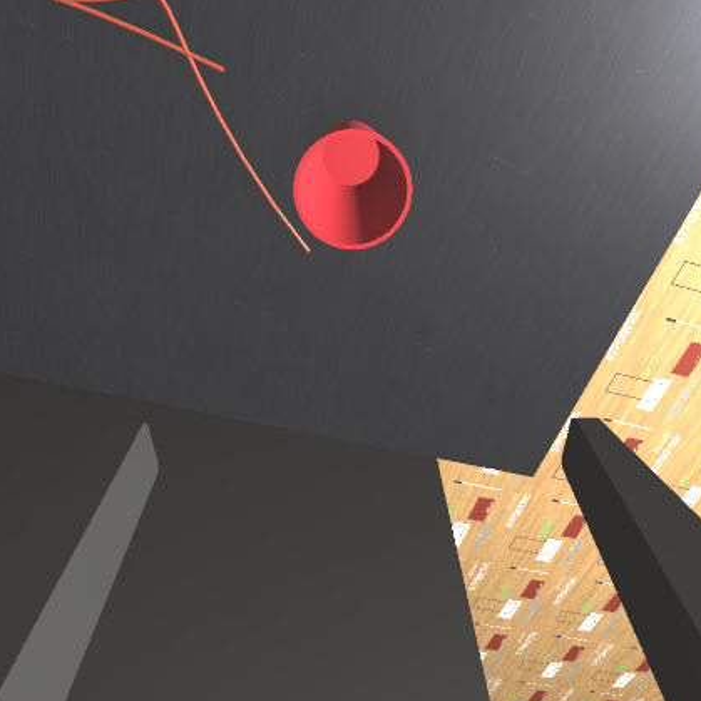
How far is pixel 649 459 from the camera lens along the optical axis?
4.697ft

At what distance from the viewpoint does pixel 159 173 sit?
0.441 meters

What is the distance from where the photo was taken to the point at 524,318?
0.512 meters

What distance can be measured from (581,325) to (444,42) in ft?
0.906

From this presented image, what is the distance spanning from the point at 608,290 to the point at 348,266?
23.8cm

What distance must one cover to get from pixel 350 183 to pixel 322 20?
11.3 centimetres

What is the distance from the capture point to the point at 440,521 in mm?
841

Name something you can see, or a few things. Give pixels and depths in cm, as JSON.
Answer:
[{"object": "cup", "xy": [352, 186], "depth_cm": 44.2}]

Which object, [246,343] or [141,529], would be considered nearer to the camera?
[246,343]

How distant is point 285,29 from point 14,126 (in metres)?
0.220

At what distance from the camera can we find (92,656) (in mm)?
550

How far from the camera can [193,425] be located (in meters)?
0.878

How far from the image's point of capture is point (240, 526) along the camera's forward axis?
734mm

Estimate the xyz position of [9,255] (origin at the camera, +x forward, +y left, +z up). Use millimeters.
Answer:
(474, 294, 82)

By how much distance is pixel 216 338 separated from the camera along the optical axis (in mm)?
518

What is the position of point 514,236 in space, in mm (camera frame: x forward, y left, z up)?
(471, -141, 98)
